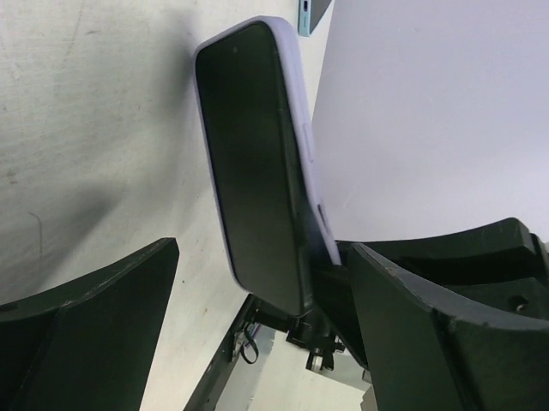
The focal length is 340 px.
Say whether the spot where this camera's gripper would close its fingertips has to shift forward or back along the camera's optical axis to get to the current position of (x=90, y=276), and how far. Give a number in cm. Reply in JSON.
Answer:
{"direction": "back", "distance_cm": 5.1}

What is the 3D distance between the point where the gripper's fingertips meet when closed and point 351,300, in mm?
60

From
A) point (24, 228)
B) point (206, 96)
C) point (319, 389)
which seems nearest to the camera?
point (24, 228)

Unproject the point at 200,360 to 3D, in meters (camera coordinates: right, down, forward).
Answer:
(-0.078, 0.162, 0.361)

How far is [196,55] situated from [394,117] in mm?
546

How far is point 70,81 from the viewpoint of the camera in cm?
11.9

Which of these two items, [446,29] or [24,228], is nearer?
[24,228]

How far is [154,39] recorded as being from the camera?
15.5 centimetres

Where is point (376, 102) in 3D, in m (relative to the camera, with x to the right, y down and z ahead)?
(0.195, -0.202, 0.634)

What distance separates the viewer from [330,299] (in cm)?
18.0

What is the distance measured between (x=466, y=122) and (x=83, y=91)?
2.133 feet

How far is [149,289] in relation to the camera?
0.119 metres

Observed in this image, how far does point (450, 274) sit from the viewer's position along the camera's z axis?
0.174 meters

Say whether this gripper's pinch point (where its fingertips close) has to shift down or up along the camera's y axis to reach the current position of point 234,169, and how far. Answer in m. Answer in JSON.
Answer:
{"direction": "up", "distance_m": 0.038}

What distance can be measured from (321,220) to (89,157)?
10.8cm

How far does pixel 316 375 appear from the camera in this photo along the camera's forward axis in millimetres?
2574

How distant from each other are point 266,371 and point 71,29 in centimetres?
280.3

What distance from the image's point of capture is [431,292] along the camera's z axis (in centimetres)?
9.0

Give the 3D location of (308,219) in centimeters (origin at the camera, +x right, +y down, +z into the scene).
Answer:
(1.7, 0.5, 16.6)

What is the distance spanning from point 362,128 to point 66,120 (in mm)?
612

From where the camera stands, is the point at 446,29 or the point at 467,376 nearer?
the point at 467,376

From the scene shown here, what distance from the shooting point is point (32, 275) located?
12.5 cm

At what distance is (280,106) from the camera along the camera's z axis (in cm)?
14.4

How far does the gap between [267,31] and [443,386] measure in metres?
0.133

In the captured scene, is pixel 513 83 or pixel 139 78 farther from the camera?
pixel 513 83

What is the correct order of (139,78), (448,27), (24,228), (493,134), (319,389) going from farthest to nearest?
(319,389) → (493,134) → (448,27) → (139,78) → (24,228)

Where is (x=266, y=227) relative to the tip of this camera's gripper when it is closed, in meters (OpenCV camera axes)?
(0.002, -0.007, 0.031)
